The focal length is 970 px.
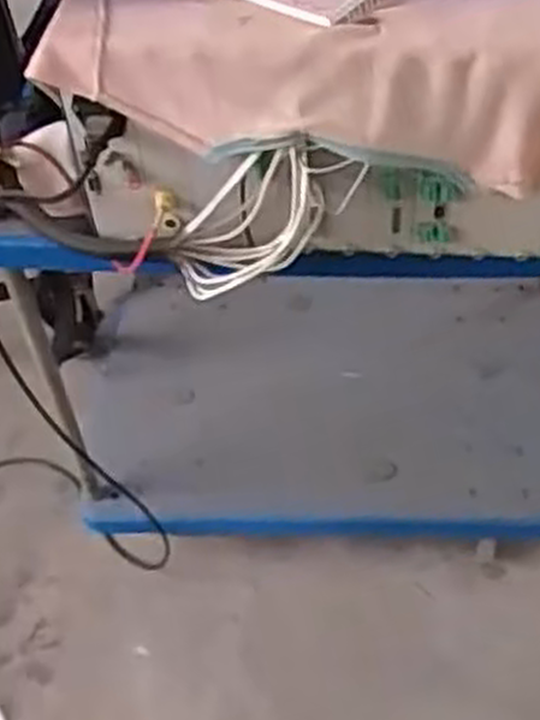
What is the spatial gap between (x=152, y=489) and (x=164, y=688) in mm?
264

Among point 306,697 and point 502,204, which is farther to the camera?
point 306,697

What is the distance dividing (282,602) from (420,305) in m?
0.509

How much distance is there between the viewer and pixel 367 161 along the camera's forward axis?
2.538 ft

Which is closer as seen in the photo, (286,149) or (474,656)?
(286,149)

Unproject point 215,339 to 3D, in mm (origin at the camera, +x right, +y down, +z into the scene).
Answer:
(-87, -34, 1581)

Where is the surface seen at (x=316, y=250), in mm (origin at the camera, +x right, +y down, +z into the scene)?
(44, -104, 912)

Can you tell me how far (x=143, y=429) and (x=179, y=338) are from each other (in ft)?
0.542

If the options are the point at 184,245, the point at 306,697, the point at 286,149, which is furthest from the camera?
the point at 306,697

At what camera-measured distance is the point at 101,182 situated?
872 millimetres

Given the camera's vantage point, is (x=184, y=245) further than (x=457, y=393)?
No

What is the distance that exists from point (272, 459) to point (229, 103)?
75.1 centimetres

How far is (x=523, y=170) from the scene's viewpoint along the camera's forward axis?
794 mm

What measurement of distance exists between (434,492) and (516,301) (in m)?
0.414

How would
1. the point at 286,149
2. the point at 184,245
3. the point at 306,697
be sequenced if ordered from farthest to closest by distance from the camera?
the point at 306,697 → the point at 184,245 → the point at 286,149

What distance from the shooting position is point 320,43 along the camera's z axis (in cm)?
74.1

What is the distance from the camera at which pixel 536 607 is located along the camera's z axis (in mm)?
1378

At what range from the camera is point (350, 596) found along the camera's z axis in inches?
55.37

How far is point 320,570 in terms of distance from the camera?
4.666 ft

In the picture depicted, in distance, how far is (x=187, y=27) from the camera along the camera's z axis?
30.22 inches

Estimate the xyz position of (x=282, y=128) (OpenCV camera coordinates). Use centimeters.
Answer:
(0.9, -18.7, 76.9)

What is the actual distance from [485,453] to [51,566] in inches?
25.06

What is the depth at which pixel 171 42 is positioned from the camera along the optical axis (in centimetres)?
76.0
